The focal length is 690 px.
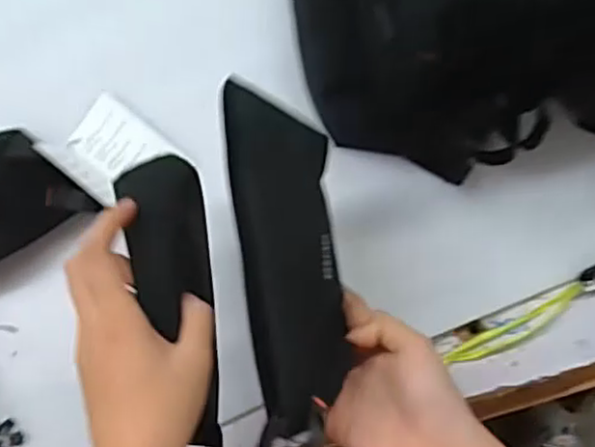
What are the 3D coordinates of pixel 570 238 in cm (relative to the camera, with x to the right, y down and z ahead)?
(20.3, 1.4, 51.8)

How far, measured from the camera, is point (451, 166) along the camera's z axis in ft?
1.70

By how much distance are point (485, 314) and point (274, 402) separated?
224mm

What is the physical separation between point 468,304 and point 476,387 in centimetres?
6.5

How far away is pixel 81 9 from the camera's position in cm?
60.7

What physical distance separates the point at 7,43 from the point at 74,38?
5.5 centimetres

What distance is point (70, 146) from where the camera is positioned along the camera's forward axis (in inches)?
21.53

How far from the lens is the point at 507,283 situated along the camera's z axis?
1.720 ft

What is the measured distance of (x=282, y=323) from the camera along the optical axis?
37.5 cm

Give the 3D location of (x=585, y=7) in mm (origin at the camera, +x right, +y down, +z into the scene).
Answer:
(155, -114, 386)

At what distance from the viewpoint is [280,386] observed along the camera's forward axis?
0.37 meters

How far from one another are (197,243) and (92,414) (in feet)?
0.45

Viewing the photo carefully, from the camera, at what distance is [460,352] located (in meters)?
0.53

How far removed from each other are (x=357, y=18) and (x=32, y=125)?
0.951 feet

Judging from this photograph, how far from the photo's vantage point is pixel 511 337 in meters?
0.53

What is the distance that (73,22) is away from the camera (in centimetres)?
60.4

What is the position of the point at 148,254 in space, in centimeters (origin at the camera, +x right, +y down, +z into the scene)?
(-8.8, 2.0, 40.5)

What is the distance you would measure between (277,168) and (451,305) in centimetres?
21.5
